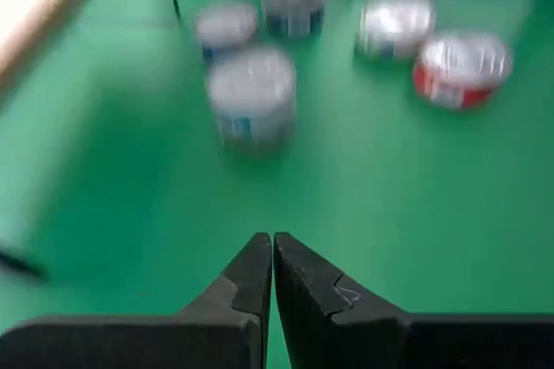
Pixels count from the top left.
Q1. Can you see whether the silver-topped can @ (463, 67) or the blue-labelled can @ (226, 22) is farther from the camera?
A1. blue-labelled can

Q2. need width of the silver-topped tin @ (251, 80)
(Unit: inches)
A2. 3

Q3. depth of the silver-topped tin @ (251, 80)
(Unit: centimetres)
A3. 31

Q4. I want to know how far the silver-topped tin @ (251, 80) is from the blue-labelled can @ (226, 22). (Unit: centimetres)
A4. 16

